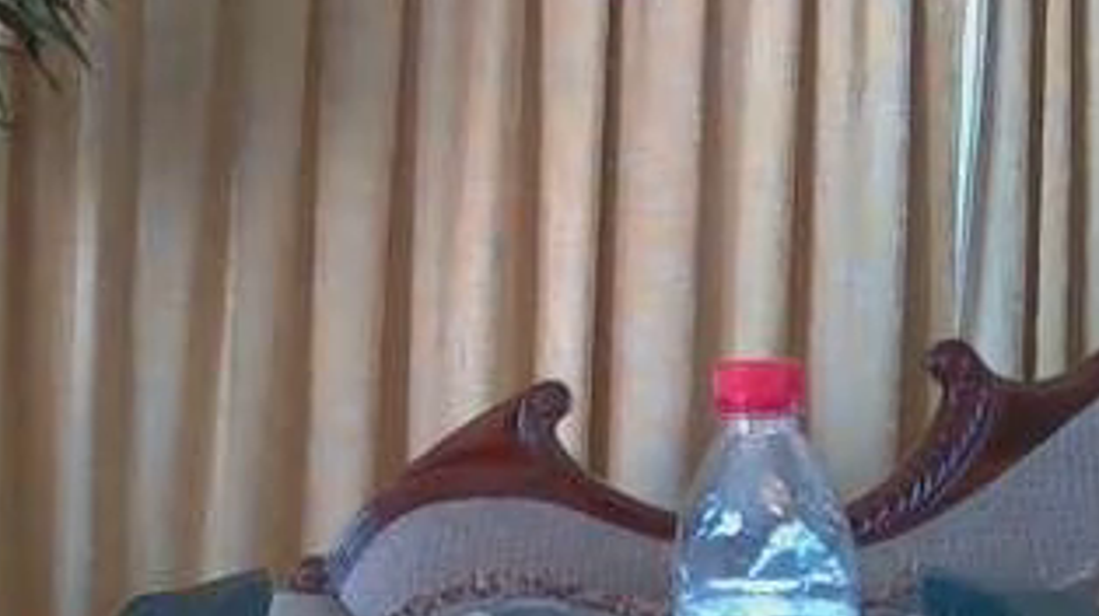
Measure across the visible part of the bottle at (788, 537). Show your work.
True size ≈ 6.2 cm
Edges: (677, 537), (852, 537)
Size in pixels = 852 - 677 = 175 px
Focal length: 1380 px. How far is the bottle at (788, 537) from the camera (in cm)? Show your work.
Distance from the camera = focal length * true size / size in pixels = 1380 * 6.2 / 175 = 48.9 cm
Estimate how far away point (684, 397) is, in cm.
240.5
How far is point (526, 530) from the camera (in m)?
1.851
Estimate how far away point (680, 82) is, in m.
2.427
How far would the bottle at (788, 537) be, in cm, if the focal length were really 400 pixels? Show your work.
Distance from the camera = focal length * true size / size in pixels = 400 * 6.2 / 175 = 14.2 cm
